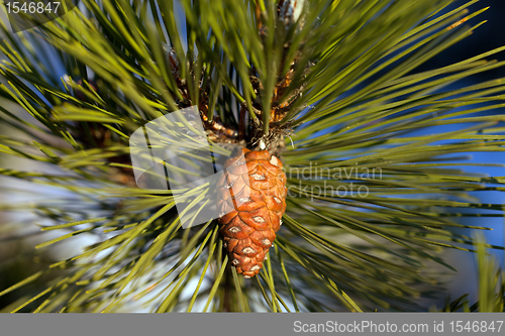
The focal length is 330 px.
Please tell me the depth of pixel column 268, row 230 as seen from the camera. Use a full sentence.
The range from the camera to pixel column 268, row 230 is 15 cm.

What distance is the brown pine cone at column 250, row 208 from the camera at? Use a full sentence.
From the viewpoint of this photo, the brown pine cone at column 250, row 208 is 15 cm away.

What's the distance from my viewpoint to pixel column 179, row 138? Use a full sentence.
Seen from the camera, pixel column 179, row 138 lies at a depth of 16 cm.

